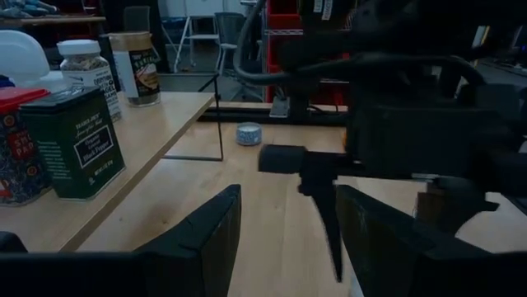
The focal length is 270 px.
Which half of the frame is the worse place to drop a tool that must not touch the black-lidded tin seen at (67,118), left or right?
Left
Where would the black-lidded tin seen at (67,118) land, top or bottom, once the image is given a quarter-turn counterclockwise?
Bottom
